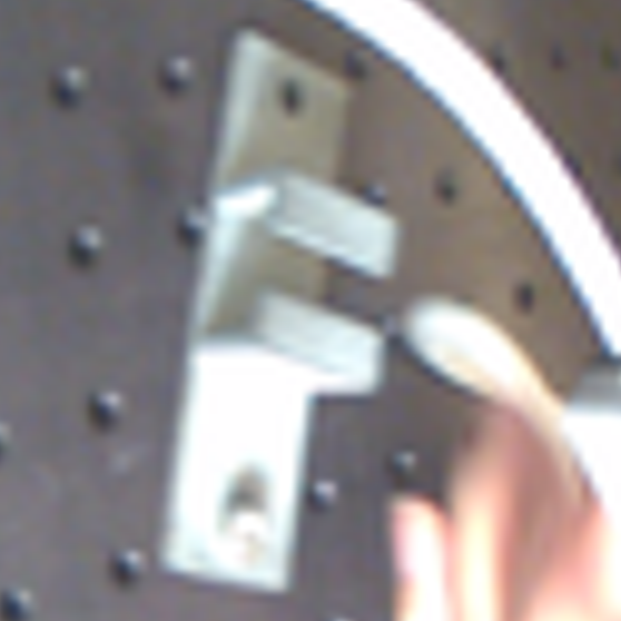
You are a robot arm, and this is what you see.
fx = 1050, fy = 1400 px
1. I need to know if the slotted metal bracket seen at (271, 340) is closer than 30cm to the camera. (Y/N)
Y
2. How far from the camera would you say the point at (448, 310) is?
25.5cm
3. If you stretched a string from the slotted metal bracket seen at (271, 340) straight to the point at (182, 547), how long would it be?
3.9cm
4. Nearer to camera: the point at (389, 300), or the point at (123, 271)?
the point at (123, 271)
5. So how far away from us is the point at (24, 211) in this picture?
19.5cm
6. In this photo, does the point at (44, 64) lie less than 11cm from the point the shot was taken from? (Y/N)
N
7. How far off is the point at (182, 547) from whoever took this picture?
20.9cm
